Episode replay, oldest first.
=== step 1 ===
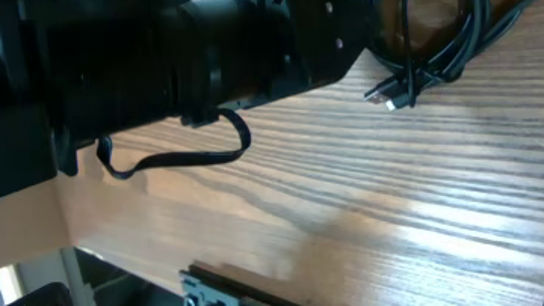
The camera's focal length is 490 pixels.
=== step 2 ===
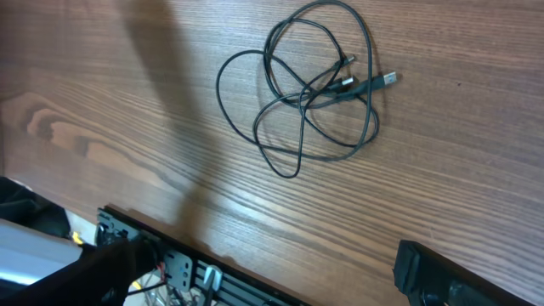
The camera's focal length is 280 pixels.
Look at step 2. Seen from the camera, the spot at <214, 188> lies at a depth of 0.435 m.
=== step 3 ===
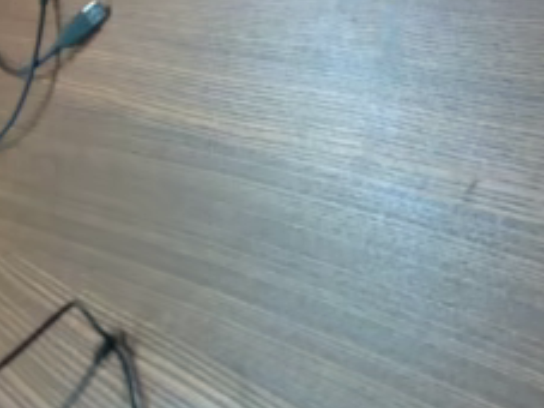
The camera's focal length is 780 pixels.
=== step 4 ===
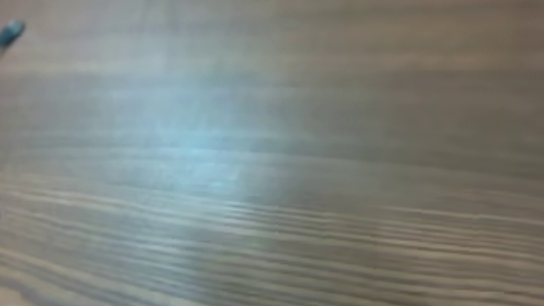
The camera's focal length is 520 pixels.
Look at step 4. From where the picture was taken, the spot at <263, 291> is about 0.441 m away.
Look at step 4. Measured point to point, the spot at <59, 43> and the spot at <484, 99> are 0.471 m apart.
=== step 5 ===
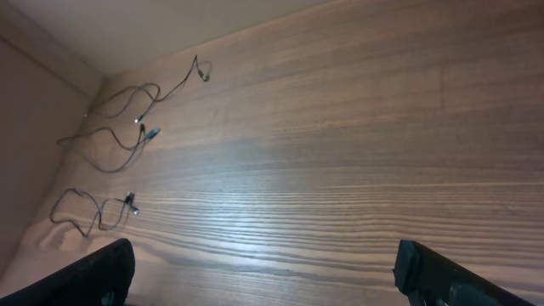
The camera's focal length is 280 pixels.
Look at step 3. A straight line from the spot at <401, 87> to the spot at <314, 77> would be 0.052 m long.
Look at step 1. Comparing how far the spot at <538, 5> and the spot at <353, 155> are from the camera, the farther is the spot at <353, 155>.
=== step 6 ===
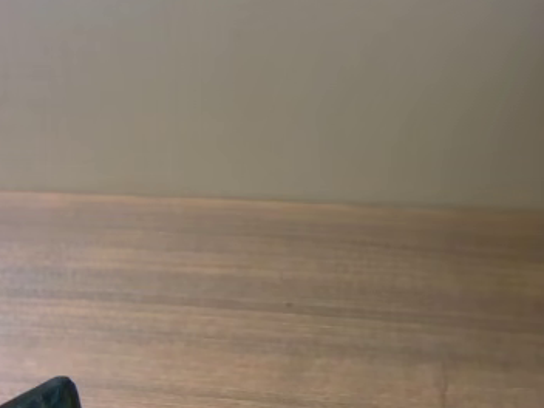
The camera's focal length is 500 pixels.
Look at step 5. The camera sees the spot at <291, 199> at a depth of 0.486 m.
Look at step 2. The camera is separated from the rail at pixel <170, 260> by 0.453 m.
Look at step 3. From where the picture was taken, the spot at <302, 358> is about 0.404 m away.
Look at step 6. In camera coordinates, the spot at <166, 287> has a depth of 0.471 m.
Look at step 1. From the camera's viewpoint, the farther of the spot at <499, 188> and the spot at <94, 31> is the spot at <499, 188>.
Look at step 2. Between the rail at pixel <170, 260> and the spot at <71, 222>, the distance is 2.078 m.
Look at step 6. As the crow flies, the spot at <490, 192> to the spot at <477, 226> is 0.062 m.
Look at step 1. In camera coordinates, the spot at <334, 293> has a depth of 0.443 m.
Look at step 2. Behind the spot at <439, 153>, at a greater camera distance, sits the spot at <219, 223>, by 0.141 m.
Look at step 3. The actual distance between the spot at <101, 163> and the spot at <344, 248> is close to 0.198 m.
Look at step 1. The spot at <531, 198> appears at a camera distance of 0.286 m.
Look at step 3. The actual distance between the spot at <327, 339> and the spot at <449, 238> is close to 0.080 m.
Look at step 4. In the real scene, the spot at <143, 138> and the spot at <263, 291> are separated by 0.202 m, point to point.
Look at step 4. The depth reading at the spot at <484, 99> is 0.409 m.
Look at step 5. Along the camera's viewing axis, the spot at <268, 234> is 0.474 m out.
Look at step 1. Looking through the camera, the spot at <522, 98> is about 0.272 m away.
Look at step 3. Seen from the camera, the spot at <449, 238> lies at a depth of 0.370 m.
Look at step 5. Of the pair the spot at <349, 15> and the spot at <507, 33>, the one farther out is the spot at <349, 15>.
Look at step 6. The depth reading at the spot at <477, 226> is 0.554 m.
